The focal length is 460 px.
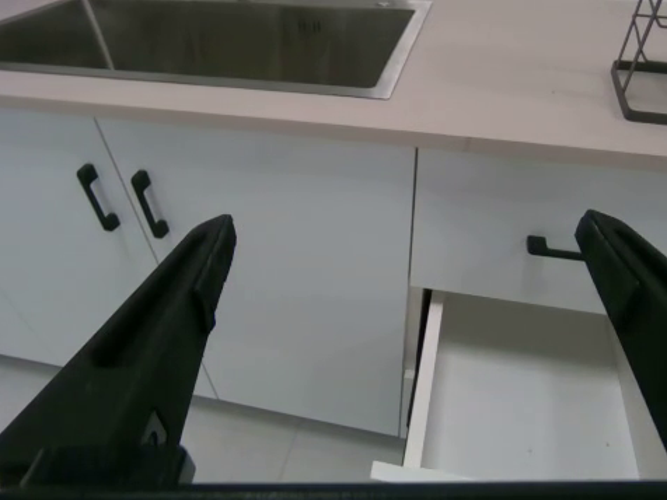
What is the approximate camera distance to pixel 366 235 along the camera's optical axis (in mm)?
577

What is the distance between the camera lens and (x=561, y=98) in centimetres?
50.5

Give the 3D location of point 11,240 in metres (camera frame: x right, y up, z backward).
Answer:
(-0.507, 0.015, -0.779)

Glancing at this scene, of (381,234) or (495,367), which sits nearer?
(381,234)

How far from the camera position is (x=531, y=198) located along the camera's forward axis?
1.585 feet

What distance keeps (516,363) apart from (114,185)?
25.13 inches

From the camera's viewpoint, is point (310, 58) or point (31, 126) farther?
point (310, 58)

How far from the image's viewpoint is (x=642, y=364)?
99 mm

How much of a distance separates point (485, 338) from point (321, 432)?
442mm

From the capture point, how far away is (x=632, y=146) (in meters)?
0.42

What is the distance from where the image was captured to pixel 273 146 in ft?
1.73

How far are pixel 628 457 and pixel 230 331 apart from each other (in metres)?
0.62

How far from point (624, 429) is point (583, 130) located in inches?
17.72

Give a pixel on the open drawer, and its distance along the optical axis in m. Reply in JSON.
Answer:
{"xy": [533, 391], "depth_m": 0.675}

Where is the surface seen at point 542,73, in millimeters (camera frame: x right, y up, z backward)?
(263, 223, -565)

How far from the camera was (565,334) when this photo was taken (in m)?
0.74

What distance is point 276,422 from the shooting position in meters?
1.01

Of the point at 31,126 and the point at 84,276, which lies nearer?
the point at 31,126
